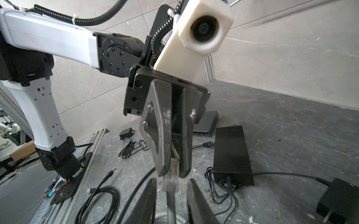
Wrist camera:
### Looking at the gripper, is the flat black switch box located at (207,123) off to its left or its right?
Hmm, right.

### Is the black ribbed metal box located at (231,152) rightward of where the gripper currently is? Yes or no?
Yes

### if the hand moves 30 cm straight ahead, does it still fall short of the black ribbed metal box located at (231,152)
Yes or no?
No

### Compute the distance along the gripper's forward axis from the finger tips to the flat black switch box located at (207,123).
27.2 cm more.

